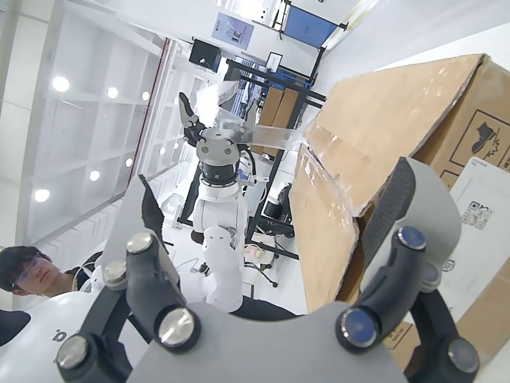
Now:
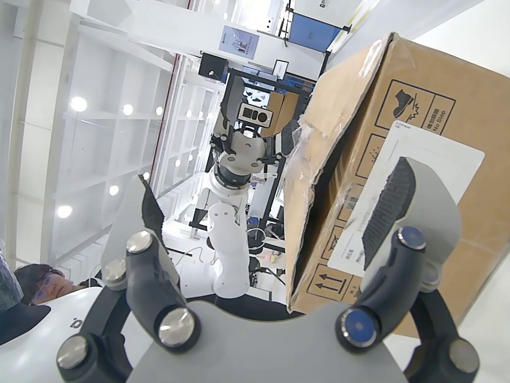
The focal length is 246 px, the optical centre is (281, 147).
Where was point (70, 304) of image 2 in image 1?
[52, 312]
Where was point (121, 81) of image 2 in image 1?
[106, 63]
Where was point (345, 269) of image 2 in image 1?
hidden
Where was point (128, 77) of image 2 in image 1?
[114, 59]
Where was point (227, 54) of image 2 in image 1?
[220, 42]
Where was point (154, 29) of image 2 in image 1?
[145, 11]
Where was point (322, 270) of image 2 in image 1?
hidden
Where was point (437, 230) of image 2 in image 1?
on the gripper
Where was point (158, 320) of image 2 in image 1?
on the gripper
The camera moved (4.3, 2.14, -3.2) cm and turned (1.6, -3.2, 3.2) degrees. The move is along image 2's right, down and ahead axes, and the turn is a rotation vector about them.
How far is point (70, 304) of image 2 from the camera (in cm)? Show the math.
Match in image 1: (52, 312)
Lens distortion: too large to triangulate
Depth ≈ 43.1 cm
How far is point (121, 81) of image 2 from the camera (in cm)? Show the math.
Match in image 1: (106, 63)
Lens distortion: too large to triangulate
Depth ≈ 418.1 cm
